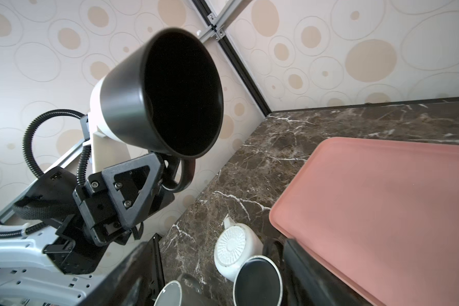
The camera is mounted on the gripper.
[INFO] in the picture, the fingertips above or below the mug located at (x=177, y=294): above
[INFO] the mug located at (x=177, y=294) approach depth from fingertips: 10.2 cm
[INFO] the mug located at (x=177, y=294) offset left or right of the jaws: 7.1 cm left
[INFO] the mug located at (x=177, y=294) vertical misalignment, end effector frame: 25.9 cm down
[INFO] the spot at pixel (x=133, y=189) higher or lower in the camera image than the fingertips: higher
